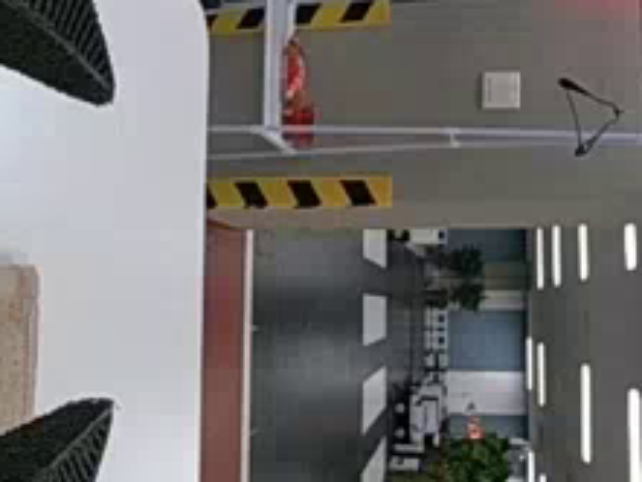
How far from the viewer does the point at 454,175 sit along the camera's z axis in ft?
6.700

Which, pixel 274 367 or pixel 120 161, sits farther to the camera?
pixel 274 367

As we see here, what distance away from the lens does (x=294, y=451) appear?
4.045m

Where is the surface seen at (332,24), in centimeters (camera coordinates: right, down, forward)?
(4.4, -75.0, 219.0)

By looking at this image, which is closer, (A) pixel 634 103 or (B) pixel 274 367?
(A) pixel 634 103

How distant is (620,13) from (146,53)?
1.956 metres

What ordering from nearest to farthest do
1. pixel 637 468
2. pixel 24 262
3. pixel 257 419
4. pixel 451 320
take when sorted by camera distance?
pixel 24 262
pixel 257 419
pixel 637 468
pixel 451 320

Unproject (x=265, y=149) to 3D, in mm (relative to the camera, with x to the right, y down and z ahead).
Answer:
(-183, -310, 2160)

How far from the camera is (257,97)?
2214mm

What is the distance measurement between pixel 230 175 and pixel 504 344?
28.632 ft

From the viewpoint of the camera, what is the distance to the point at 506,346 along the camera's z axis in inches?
395.41

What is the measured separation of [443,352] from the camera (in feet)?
33.645

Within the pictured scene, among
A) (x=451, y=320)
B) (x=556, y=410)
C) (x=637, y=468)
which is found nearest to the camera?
(x=637, y=468)

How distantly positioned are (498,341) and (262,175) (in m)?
8.680

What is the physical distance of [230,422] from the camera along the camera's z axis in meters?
2.975

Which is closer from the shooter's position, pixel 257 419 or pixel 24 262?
pixel 24 262

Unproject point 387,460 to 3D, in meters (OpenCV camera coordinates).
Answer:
(0.908, 2.952, 8.369)

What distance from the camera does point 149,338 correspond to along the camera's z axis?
461 mm

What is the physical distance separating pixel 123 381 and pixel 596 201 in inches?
78.19

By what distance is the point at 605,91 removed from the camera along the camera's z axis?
1953mm

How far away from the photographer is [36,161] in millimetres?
346

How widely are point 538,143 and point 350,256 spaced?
13.459 feet

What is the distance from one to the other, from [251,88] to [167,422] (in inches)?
73.53
